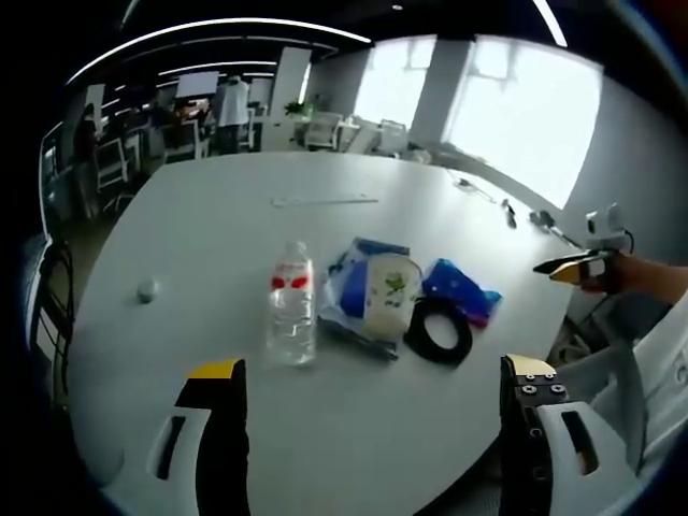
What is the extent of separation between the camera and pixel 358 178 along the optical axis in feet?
2.52

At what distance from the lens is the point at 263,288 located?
292 mm

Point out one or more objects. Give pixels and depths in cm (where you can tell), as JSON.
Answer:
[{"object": "white cup", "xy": [390, 290], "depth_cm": 24.9}, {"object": "clear water bottle", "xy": [291, 304]}, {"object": "black coiled cable", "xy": [439, 330]}, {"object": "blue pouch", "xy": [460, 290], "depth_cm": 35.8}, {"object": "small pale ball", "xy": [146, 289]}, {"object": "blue-and-white packet", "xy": [346, 288], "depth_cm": 31.9}]

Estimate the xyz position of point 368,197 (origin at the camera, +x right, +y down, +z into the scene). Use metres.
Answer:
(0.007, -0.194, 0.642)

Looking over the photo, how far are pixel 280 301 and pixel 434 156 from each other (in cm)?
247.3

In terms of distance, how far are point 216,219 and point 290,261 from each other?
26.5 centimetres

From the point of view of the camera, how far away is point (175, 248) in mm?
298

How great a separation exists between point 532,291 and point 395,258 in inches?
16.70

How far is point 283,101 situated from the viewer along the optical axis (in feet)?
13.86

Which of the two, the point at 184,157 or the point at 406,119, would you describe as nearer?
the point at 184,157

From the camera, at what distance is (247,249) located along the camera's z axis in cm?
34.5

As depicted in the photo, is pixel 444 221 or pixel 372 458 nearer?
pixel 372 458

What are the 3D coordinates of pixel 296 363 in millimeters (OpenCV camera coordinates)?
(-72, 103, 213)

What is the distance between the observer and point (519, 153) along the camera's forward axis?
1.78m

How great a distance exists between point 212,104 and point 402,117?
274.4cm

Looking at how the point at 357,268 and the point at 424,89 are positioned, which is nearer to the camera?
the point at 357,268

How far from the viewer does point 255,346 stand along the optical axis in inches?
8.72

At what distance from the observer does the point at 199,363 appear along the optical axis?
0.18 m
